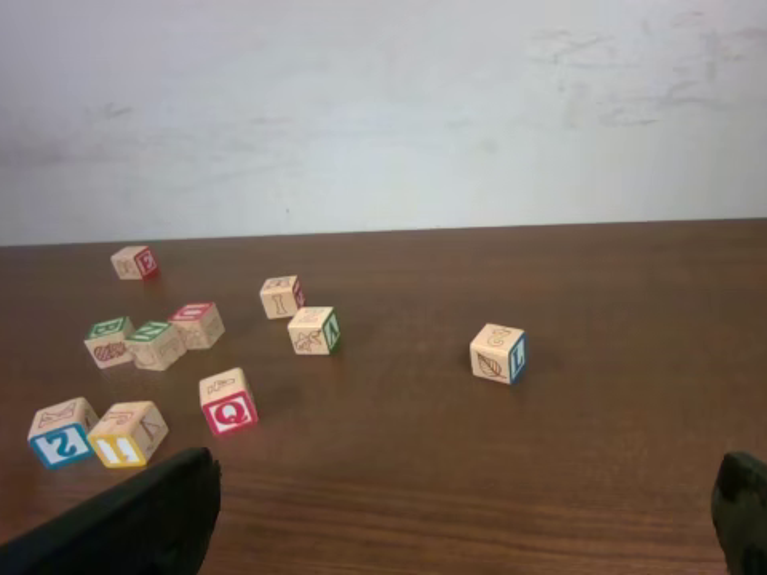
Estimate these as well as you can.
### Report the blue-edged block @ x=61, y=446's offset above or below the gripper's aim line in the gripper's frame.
down 6.7 inches

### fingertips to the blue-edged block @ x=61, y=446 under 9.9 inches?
no

